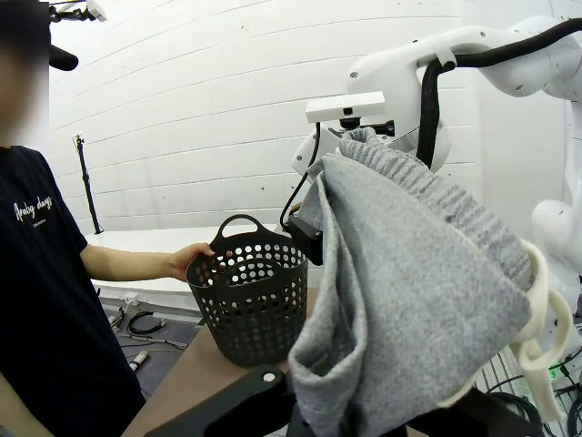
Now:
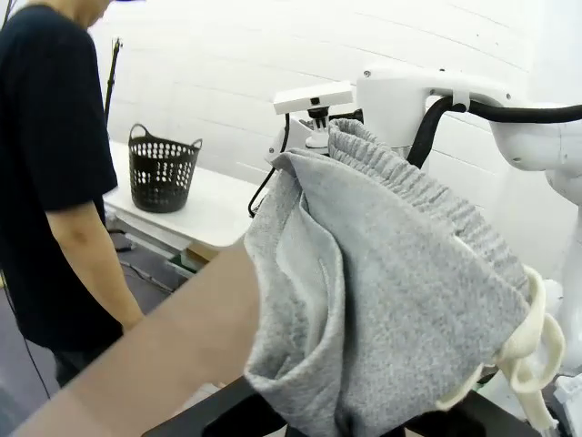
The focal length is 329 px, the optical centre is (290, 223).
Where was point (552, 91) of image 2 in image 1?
[491, 23]
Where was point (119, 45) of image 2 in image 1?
[81, 141]
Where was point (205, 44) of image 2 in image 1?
[158, 113]
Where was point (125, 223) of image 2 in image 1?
[148, 303]
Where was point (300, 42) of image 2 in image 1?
[242, 78]
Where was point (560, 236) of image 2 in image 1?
[557, 157]
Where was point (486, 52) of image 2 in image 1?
[414, 15]
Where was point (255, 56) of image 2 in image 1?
[207, 107]
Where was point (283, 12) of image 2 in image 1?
[216, 57]
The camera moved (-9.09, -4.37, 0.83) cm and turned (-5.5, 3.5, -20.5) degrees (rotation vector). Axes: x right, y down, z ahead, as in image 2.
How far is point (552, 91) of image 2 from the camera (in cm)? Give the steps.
Same point in image 1: (491, 23)
Lens distortion: too large to triangulate
Depth by eye ≈ 125.2 cm
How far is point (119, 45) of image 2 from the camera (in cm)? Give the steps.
Same point in image 1: (81, 141)
Lens distortion: too large to triangulate
Depth by eye ≈ 130.4 cm
